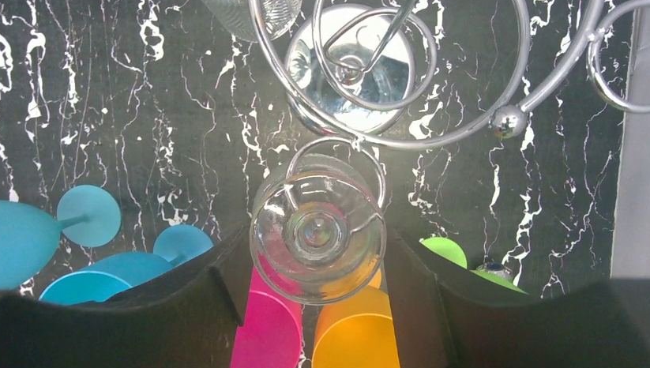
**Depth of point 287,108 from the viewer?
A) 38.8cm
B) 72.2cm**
A)

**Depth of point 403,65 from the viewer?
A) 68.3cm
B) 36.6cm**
B)

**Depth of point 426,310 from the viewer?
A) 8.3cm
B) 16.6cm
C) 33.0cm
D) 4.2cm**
A)

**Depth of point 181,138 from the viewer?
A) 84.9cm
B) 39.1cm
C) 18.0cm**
B)

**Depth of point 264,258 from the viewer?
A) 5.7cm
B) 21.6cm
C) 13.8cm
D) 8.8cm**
C)

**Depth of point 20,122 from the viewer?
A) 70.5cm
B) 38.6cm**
B)

